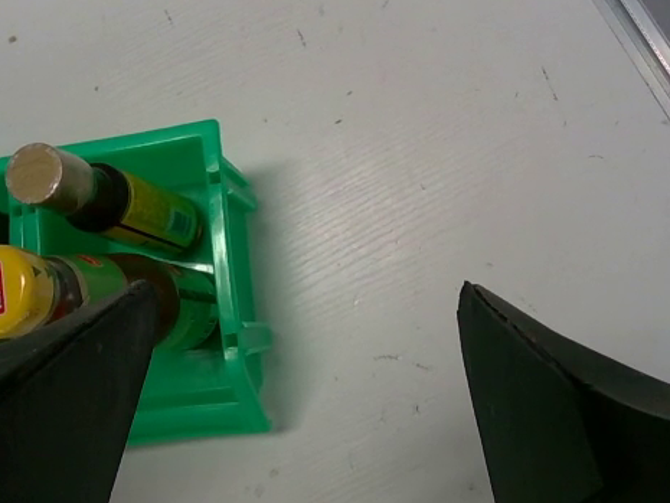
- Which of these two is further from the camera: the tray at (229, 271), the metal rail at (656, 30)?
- The metal rail.
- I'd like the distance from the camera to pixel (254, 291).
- About 378 millimetres.
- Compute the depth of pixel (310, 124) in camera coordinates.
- About 388 millimetres.
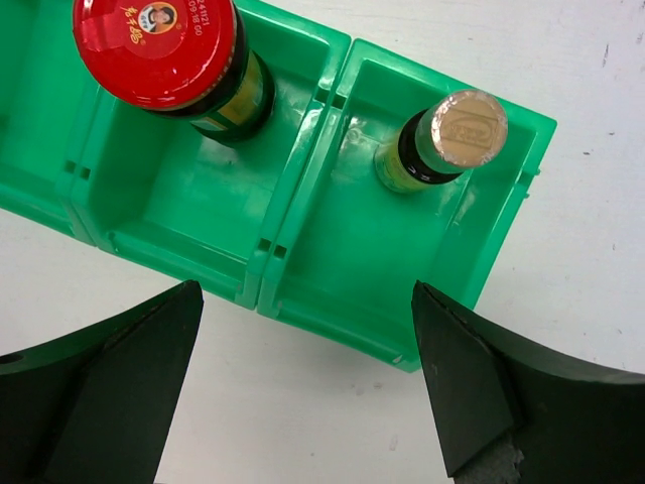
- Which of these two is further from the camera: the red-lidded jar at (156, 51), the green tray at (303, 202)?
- The green tray.
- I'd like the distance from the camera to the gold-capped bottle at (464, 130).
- About 141 millimetres.
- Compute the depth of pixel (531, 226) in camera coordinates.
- About 295 millimetres.
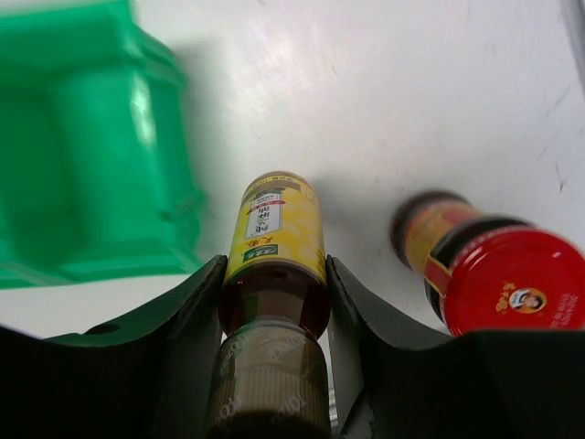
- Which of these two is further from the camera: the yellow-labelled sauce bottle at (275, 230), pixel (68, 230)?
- Pixel (68, 230).
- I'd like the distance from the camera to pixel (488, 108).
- About 265 millimetres.
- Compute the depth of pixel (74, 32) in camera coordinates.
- About 207 millimetres.
